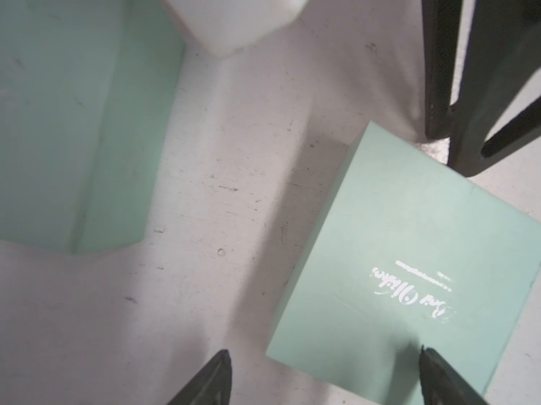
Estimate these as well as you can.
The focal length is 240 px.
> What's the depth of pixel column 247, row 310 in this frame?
0.124 metres.
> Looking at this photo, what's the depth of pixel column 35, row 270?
0.126 metres.
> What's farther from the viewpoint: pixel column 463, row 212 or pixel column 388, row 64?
Pixel column 388, row 64.
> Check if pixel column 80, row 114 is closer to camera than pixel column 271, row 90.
Yes.
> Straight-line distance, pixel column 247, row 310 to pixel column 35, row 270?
0.098 metres.
